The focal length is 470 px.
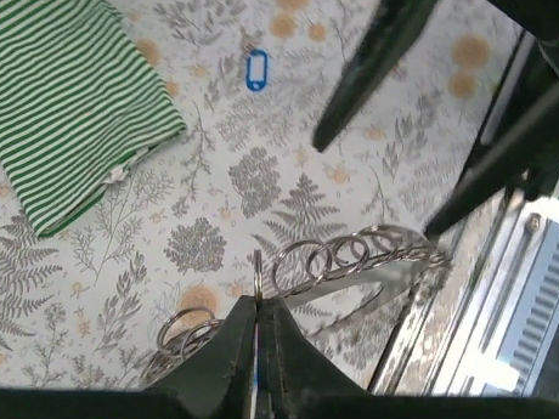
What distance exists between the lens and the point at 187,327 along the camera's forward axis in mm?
455

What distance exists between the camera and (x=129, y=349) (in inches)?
17.77

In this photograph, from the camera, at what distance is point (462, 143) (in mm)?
488

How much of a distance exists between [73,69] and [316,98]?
10.66 inches

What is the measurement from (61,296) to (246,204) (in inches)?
8.32

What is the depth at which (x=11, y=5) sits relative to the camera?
548 millimetres

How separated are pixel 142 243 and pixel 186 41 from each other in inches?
9.16

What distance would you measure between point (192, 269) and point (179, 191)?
0.084m

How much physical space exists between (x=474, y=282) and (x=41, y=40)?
20.96 inches

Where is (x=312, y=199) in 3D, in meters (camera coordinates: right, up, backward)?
(0.033, 0.009, -0.481)

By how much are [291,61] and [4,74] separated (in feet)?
1.062

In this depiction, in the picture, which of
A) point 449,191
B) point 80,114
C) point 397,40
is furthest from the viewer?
point 80,114

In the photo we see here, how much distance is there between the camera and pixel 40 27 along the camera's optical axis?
1.785 ft

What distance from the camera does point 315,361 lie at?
3.52 inches

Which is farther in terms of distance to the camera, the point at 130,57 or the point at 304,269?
the point at 130,57

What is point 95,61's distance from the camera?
52.9 cm

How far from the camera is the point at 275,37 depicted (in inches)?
21.07

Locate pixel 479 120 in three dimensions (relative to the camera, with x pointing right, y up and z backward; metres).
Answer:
(0.203, 0.090, -0.494)

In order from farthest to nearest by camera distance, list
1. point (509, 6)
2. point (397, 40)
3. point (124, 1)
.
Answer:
1. point (124, 1)
2. point (509, 6)
3. point (397, 40)

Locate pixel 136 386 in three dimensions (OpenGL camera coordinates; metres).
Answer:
(-0.139, -0.172, -0.441)

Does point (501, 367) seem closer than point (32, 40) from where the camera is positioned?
Yes

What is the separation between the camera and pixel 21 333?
462 millimetres
